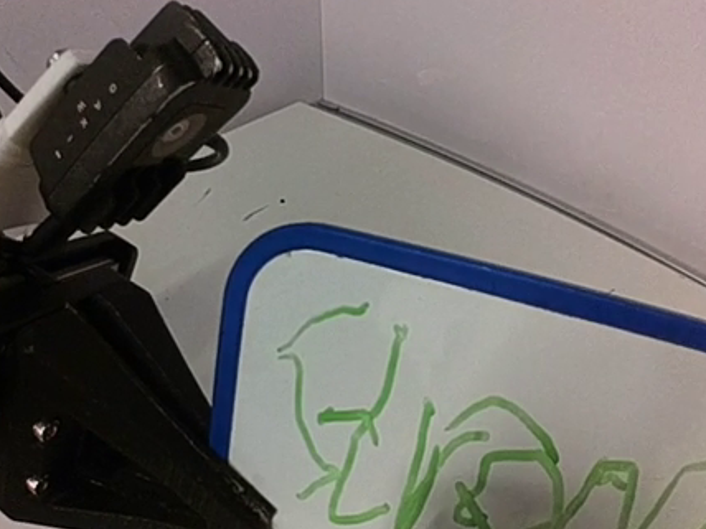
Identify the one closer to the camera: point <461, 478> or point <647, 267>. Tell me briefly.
It's point <461, 478>.
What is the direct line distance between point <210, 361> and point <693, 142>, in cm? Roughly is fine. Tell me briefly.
Close to 41 centimetres.
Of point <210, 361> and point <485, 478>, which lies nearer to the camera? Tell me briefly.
Point <485, 478>, I think.
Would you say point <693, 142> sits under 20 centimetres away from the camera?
Nope.
